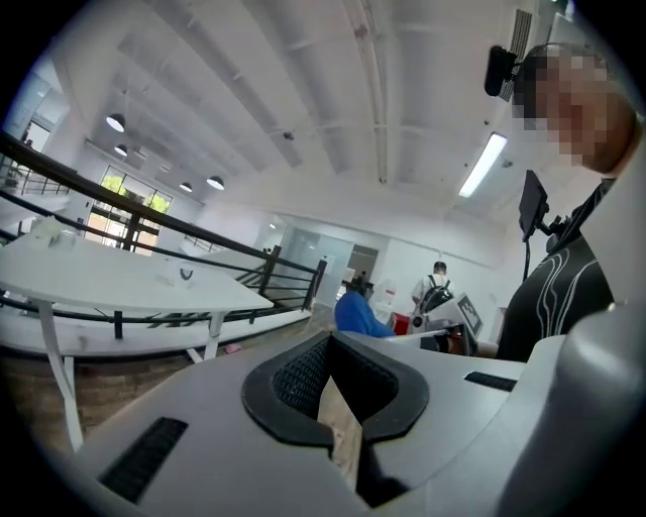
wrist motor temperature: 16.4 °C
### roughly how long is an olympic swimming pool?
about 50 metres

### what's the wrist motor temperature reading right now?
16.4 °c

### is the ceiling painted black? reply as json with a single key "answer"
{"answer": "no"}

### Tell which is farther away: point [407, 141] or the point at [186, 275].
It's point [407, 141].

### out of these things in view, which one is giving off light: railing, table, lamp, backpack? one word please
lamp

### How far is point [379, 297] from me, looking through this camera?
The camera is 9.0 ft from point [379, 297].

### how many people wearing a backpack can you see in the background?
there's one person with a backpack.

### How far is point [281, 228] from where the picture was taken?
19.7 ft.

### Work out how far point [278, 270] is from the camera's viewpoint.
Somewhere near 15.5 ft.

